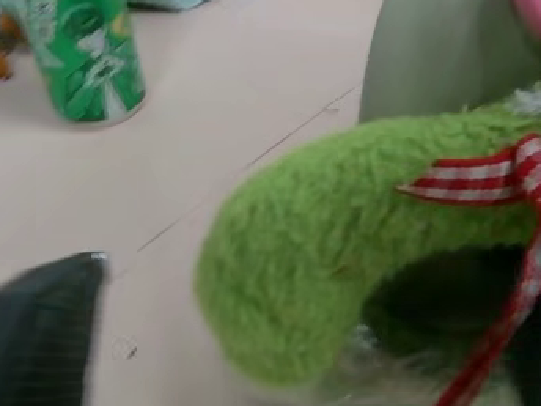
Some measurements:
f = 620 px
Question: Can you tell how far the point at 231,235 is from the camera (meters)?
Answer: 0.089 meters

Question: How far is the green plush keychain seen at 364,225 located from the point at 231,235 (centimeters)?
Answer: 1.9 centimeters

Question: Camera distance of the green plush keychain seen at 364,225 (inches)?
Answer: 3.4 inches

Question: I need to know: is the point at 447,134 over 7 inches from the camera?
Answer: No

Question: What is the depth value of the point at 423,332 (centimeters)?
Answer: 10.0 centimeters

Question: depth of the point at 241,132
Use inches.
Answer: 13.0 inches

